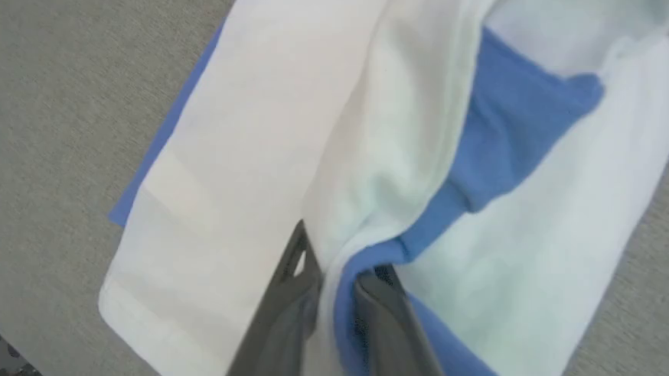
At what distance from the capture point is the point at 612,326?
147 millimetres

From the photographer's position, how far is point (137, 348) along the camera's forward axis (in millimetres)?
181

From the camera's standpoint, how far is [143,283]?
18.0 cm

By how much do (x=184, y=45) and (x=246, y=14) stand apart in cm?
3.6

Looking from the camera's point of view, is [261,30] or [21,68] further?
[21,68]

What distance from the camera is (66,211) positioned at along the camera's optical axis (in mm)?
193

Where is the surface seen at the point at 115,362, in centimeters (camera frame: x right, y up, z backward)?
(-11.7, -9.4, -19.3)

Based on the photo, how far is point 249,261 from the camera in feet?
0.555

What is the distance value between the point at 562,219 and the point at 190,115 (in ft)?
0.542

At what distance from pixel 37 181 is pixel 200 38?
120mm

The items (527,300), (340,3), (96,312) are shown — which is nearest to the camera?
(527,300)

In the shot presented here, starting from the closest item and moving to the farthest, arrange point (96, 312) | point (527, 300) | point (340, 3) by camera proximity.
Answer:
point (527, 300), point (340, 3), point (96, 312)

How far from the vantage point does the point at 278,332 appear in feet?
0.221

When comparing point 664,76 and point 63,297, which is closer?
point 664,76

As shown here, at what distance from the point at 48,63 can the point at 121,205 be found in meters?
0.095

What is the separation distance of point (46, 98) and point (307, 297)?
20.8cm

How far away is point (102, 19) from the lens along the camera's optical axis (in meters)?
0.195

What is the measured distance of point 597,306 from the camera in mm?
148

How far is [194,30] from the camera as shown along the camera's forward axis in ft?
0.607

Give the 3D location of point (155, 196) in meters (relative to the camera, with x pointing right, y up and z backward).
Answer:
(-0.087, -0.004, -0.178)

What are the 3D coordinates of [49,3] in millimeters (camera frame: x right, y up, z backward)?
(-162, 105, -203)

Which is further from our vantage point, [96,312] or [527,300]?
[96,312]

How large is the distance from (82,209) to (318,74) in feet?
0.466
